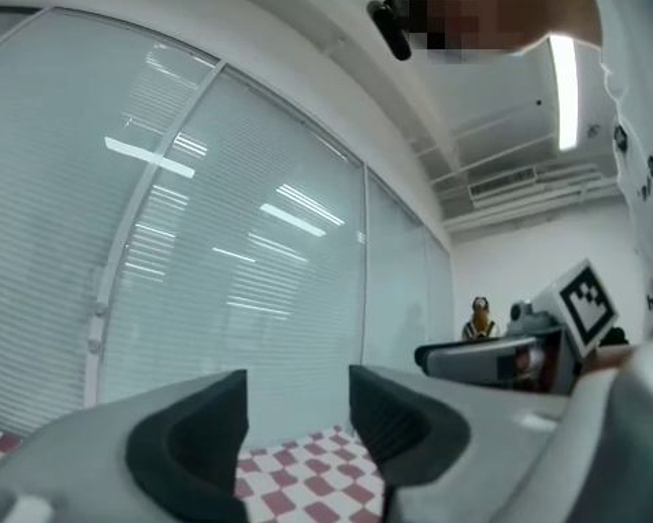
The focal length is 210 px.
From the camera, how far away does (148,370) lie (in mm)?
427

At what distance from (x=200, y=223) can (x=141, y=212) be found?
0.203 metres

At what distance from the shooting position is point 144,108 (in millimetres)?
505

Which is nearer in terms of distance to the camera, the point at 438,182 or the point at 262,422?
the point at 262,422

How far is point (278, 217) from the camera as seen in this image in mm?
915

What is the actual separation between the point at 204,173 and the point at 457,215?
154.70 inches

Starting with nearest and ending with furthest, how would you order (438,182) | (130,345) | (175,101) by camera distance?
(130,345) < (175,101) < (438,182)

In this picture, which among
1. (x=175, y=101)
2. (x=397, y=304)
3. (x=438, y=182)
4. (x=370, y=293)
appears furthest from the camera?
(x=438, y=182)

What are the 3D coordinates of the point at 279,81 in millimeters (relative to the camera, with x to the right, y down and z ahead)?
(-276, -1260, 1155)

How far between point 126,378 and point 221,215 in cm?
63.6

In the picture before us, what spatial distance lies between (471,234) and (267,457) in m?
4.249

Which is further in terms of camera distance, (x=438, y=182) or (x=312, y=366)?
(x=438, y=182)

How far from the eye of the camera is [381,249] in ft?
5.203

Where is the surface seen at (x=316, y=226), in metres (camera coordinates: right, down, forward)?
(-0.049, -0.187, 1.095)

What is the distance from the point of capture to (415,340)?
71.53 inches

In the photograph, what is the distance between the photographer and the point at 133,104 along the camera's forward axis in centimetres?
47.3

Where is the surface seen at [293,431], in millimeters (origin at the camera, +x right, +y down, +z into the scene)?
(-125, 784, 772)

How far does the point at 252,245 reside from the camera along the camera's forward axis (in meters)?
0.787

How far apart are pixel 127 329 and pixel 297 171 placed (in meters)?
1.036

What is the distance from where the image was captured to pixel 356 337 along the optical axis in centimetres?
118.8

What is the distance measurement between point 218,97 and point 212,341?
109.8 centimetres

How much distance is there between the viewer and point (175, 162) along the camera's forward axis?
58.9 centimetres

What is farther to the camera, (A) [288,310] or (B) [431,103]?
(B) [431,103]
